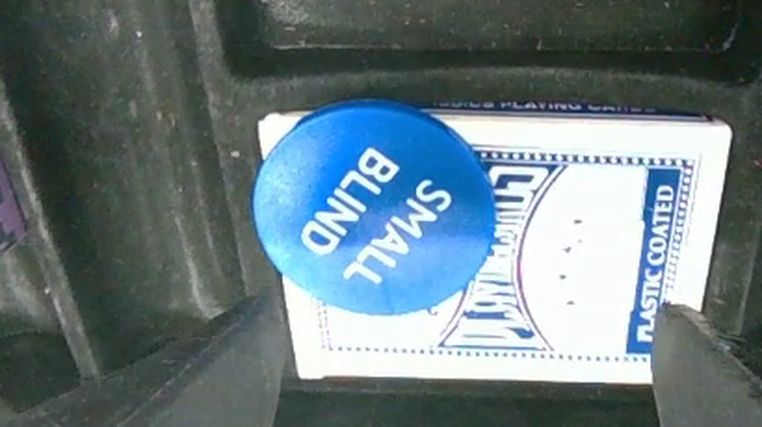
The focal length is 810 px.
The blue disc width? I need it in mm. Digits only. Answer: 47
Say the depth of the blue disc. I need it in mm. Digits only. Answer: 161
